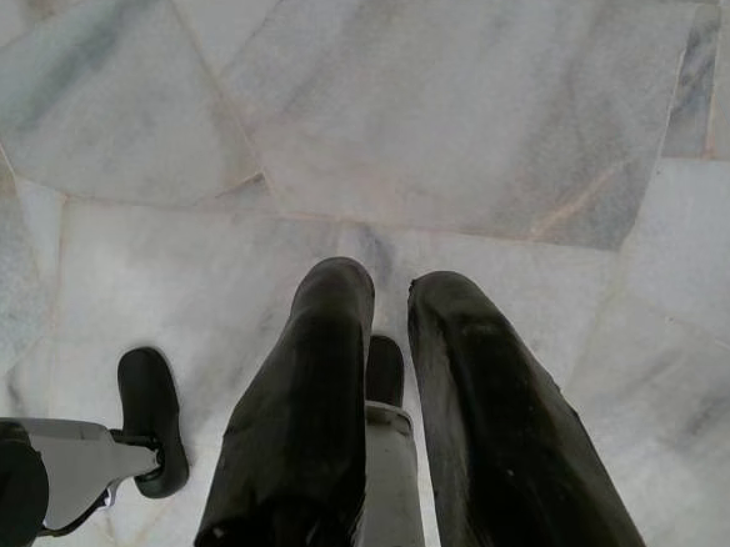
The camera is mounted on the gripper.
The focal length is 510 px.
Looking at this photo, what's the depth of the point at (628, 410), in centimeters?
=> 64.6
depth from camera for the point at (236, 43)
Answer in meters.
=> 0.661
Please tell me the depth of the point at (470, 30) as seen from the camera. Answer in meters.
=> 0.647
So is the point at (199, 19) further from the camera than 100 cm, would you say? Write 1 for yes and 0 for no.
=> 0
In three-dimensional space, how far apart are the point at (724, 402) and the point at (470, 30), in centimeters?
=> 56.9
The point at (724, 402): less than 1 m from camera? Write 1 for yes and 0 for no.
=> 1
